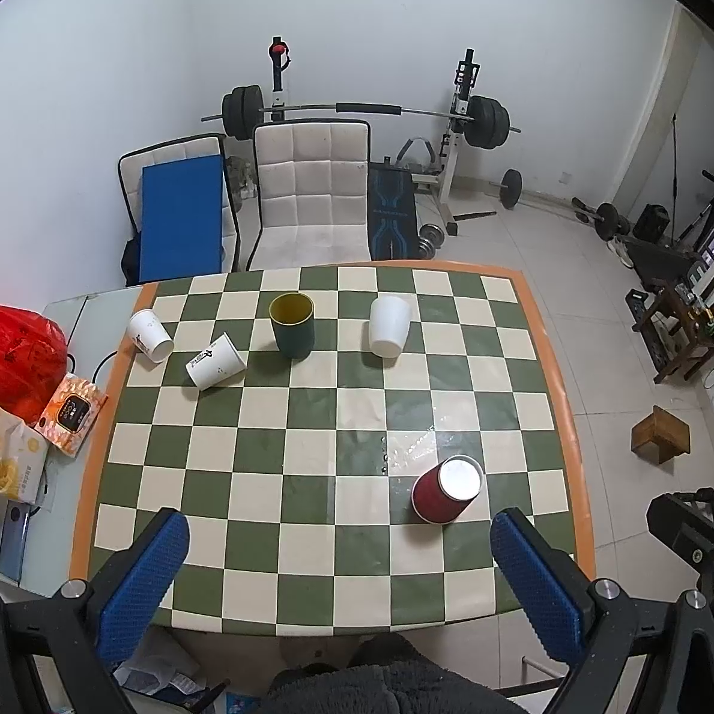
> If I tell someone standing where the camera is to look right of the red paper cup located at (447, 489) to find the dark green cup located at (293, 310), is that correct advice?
no
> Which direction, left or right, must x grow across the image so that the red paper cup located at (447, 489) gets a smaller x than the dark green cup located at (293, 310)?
left
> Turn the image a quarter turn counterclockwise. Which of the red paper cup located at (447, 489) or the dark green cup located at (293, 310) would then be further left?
the dark green cup
